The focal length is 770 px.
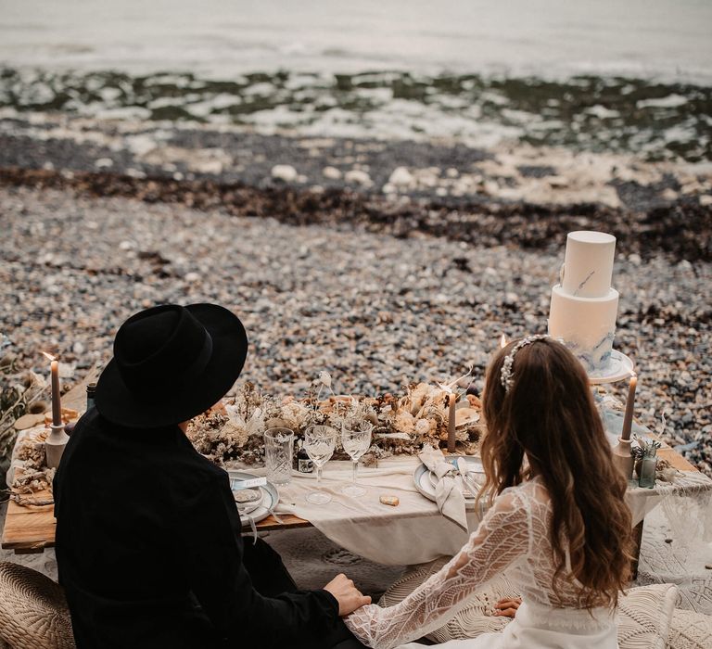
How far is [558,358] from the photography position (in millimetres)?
1973

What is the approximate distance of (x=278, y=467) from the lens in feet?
9.91

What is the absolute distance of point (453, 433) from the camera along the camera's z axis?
3350mm

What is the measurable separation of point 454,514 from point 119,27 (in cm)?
1653

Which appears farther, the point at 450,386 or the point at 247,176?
the point at 247,176

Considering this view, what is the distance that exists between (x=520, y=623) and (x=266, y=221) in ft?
27.6

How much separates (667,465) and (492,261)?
549 centimetres

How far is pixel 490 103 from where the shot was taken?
1542 cm

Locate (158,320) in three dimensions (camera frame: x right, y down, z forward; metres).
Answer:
(-0.54, -0.01, 2.12)

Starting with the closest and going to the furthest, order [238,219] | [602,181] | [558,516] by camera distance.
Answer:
[558,516]
[238,219]
[602,181]

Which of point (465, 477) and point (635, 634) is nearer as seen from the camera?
point (635, 634)

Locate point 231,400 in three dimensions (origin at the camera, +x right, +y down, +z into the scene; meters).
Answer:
(-0.60, 0.36, 3.69)

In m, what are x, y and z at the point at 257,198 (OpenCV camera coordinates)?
(-1.42, -1.80, 11.07)

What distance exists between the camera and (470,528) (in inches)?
126

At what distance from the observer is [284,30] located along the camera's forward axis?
16531mm

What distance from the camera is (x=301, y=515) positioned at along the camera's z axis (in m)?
2.87

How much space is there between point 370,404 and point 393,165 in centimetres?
1016

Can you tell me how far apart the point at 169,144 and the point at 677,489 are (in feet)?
42.6

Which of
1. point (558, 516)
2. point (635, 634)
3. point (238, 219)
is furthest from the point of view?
point (238, 219)

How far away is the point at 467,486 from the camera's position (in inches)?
121

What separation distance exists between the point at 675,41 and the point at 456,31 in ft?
14.0

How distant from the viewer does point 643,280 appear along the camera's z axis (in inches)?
316

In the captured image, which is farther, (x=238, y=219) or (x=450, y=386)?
(x=238, y=219)
